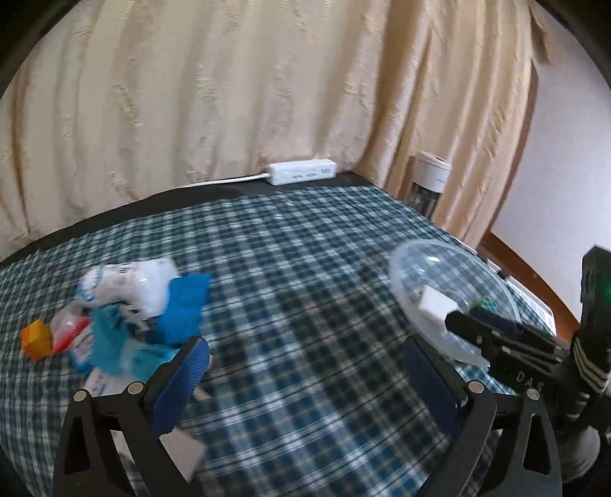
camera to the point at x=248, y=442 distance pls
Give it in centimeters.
Roughly 14.5 centimeters

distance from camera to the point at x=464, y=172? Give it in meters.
Roughly 0.757 meters

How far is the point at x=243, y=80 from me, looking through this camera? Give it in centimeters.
Roughly 33.9 centimeters

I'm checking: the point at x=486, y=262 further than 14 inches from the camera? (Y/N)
Y

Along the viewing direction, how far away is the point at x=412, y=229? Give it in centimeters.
Roughly 43.0 centimeters

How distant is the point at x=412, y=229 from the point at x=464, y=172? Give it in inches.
Roughly 25.0 inches

